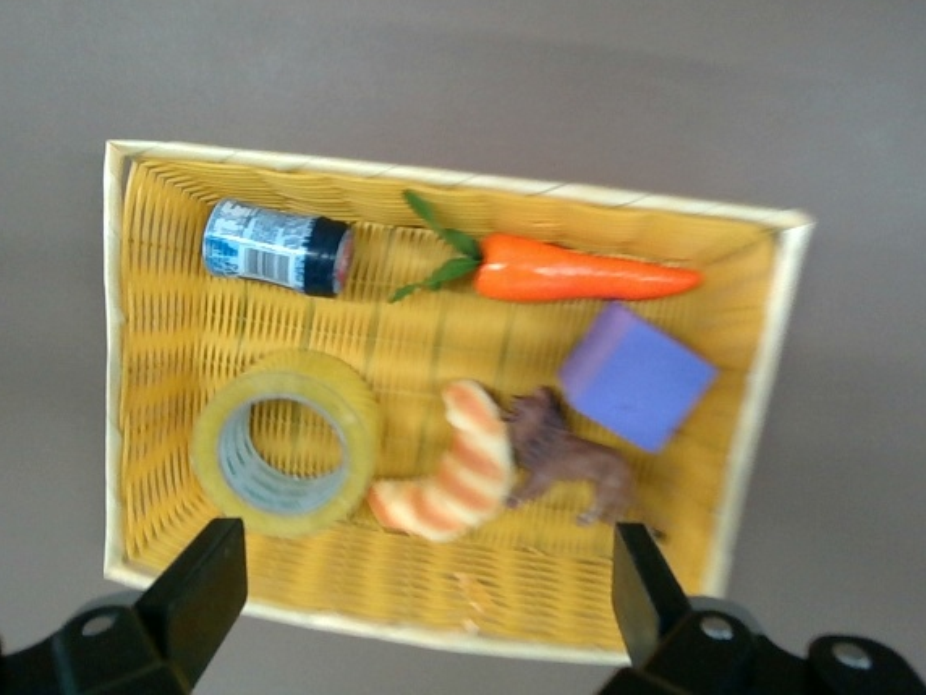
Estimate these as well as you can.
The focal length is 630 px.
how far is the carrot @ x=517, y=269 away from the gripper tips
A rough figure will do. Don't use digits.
Two hundred thirty-one millimetres.
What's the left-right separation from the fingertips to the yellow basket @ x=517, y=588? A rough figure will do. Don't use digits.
Right by forty millimetres.
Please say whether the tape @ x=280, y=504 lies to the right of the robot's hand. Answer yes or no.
No.
